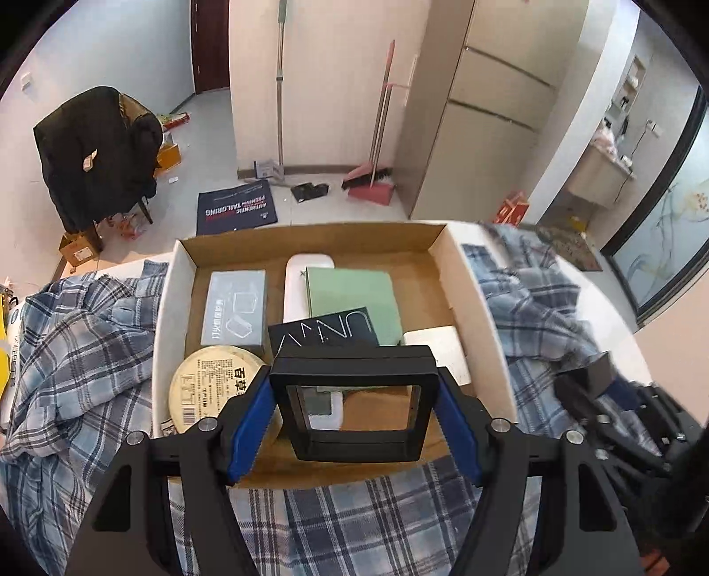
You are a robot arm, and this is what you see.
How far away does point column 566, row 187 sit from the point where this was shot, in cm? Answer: About 125.3 centimeters.
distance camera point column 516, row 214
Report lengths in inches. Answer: About 51.7 inches.
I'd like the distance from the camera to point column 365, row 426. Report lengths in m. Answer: About 0.164 meters.
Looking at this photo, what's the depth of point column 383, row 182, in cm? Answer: About 149.6 centimeters.
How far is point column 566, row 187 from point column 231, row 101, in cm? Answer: About 204.5 centimeters.
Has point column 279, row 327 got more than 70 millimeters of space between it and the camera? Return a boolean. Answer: True
